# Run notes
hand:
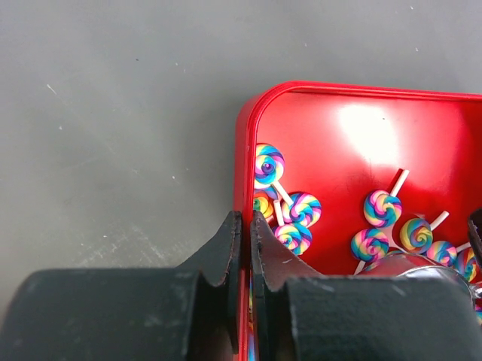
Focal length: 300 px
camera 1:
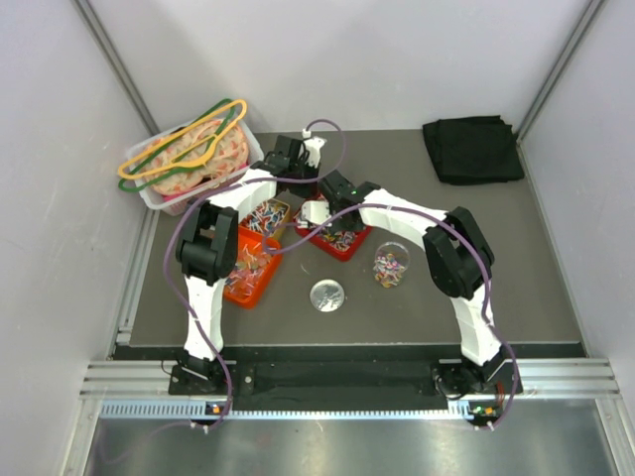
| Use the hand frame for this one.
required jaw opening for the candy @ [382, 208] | 25 mm |
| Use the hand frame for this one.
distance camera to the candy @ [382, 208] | 188 mm |
